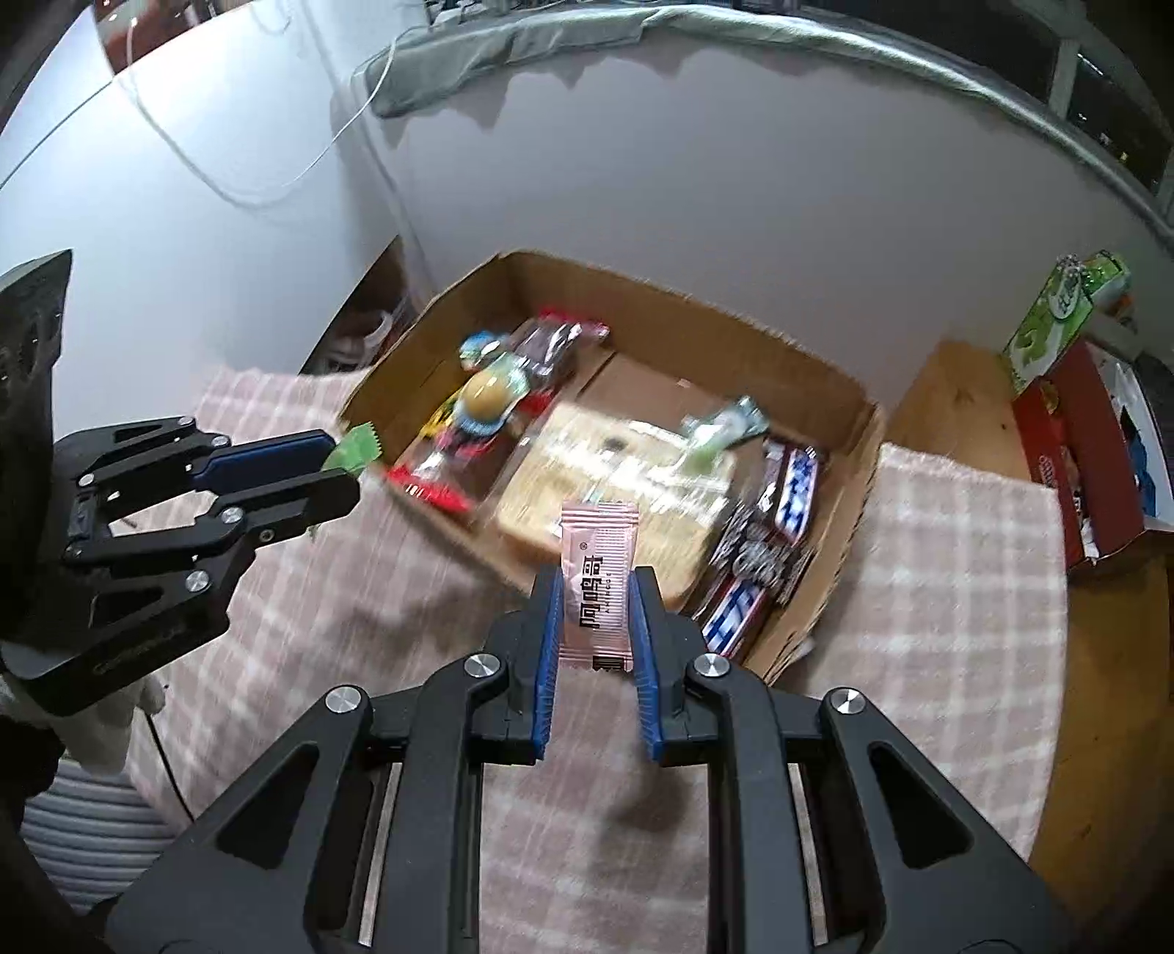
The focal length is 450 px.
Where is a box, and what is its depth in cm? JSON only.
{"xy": [679, 356], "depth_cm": 26.6}
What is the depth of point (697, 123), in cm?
42.5
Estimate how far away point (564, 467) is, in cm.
22.3
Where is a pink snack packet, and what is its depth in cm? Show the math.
Pixel: (596, 531)
Edge pixels: (593, 667), (600, 503)
Apparent size = sqrt((600 - 593)**2 + (667 - 503)**2) = 164 px
Actual size ~ 4.5 cm
Distance = focal length * actual size / apparent size = 450 * 4.5 / 164 = 12.3 cm
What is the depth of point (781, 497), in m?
0.20
